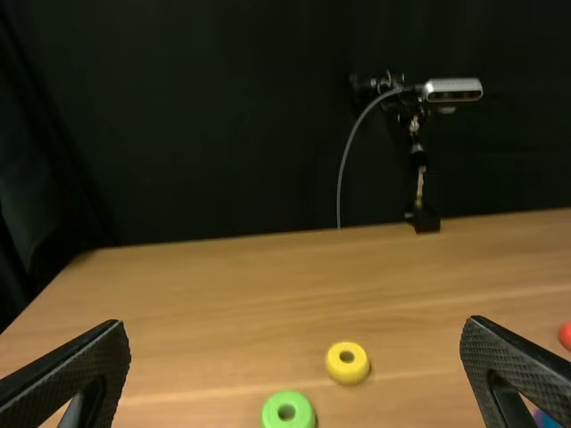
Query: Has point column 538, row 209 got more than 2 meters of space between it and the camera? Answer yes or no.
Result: no
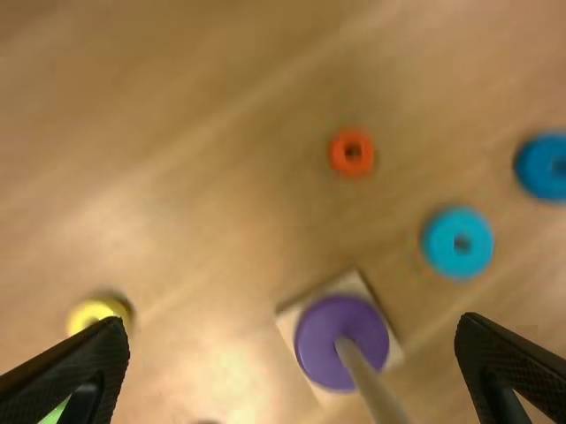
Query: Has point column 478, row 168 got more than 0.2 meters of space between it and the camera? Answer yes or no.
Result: yes
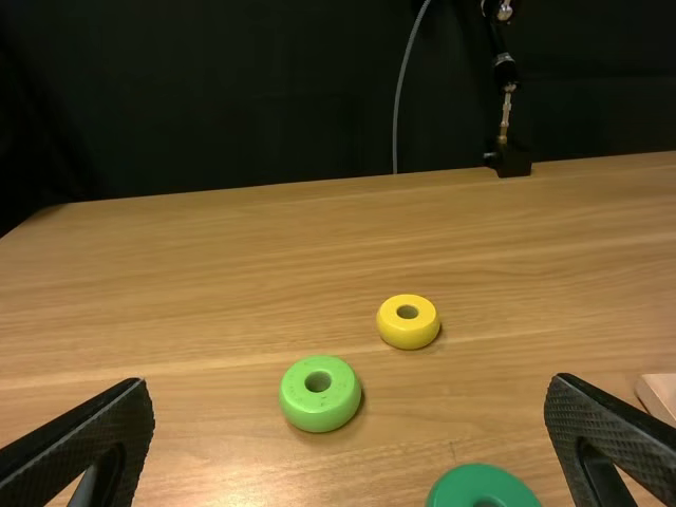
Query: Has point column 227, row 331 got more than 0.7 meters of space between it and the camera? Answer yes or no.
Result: no
